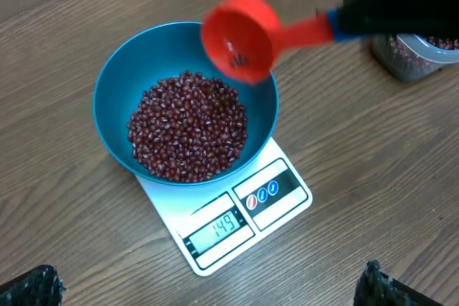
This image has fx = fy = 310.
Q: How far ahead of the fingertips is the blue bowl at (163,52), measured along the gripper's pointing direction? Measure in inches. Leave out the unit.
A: 11.0
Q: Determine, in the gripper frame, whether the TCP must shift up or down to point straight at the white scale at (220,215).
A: down
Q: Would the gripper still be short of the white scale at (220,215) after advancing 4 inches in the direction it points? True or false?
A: True
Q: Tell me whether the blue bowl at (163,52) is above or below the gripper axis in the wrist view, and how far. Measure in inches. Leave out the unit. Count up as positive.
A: 1.7
